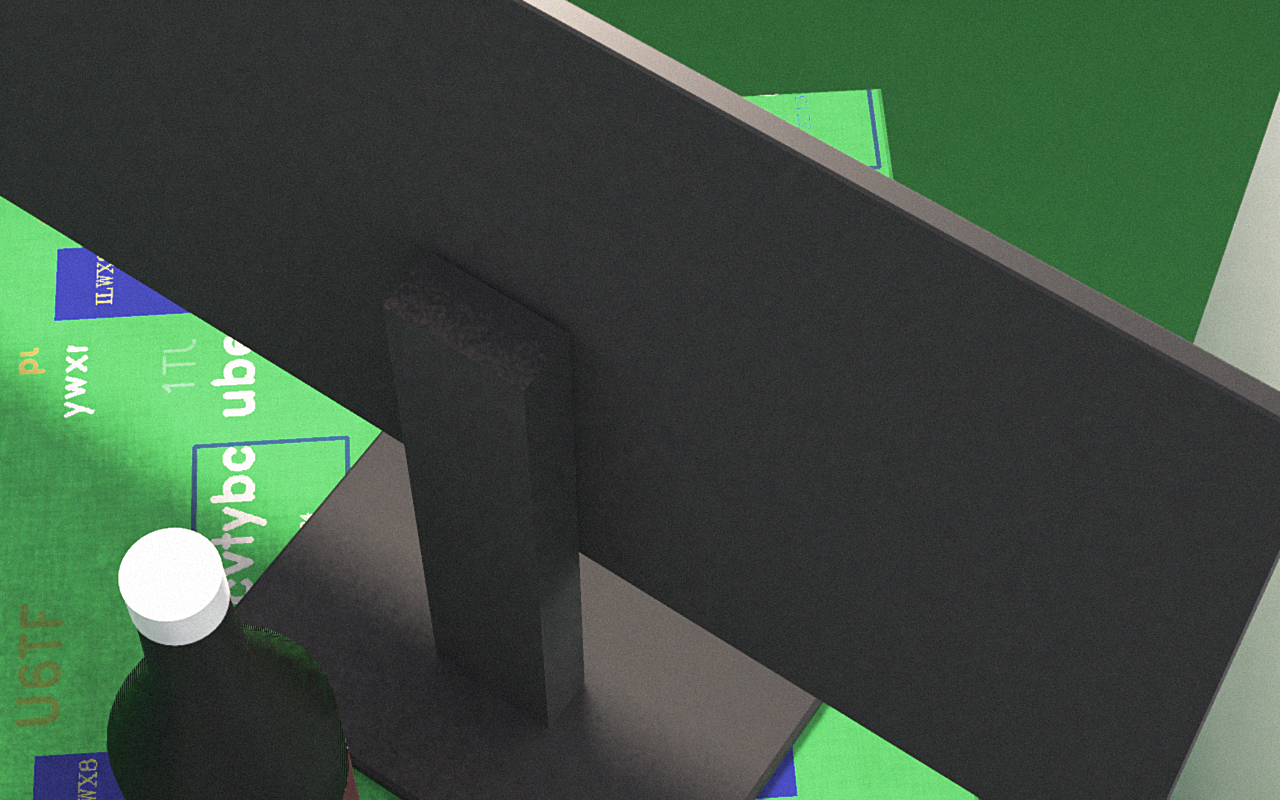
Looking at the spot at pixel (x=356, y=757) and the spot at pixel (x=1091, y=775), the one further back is the spot at pixel (x=356, y=757).
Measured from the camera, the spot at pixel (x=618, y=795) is one thousand seventy-two millimetres away.
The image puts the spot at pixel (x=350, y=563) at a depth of one thousand one hundred twenty-two millimetres.
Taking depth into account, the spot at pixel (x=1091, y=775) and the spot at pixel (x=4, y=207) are five hundred eighty-five millimetres apart.
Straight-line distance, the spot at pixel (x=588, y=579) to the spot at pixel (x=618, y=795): ninety-five millimetres.
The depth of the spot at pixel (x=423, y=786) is one thousand seventy-four millimetres.
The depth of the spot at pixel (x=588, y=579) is one thousand one hundred eighteen millimetres.
